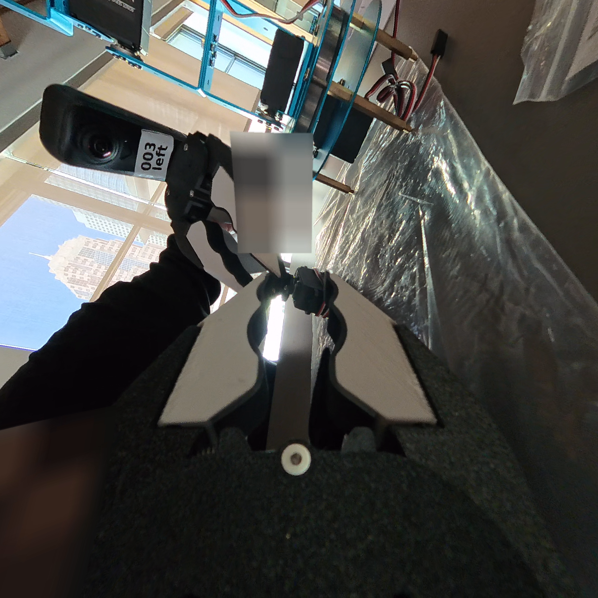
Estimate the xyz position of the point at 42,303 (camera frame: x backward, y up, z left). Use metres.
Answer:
(-1.570, -0.026, 1.605)

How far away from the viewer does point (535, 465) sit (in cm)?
6.5

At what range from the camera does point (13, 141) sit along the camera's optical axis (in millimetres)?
1677

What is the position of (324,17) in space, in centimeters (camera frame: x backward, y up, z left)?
(-15.2, 17.0, -1.5)

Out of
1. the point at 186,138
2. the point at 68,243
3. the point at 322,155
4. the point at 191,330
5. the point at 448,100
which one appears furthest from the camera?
the point at 68,243

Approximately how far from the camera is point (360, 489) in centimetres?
4.7

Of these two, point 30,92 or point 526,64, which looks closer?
point 526,64

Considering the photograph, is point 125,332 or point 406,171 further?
point 125,332

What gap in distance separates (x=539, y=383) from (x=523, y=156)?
79 mm

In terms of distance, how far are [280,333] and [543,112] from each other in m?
0.340

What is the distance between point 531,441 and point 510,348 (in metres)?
0.026

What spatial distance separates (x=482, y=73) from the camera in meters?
0.121

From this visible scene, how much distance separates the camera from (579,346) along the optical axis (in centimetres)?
6.4

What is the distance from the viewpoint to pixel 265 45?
3.734 metres

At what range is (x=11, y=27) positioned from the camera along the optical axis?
2030mm

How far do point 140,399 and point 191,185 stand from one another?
0.188 meters

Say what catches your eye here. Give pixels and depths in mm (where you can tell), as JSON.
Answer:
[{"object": "servo", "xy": [306, 291], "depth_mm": 175}, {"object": "film", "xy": [453, 258]}]

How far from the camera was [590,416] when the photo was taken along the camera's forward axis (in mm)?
59
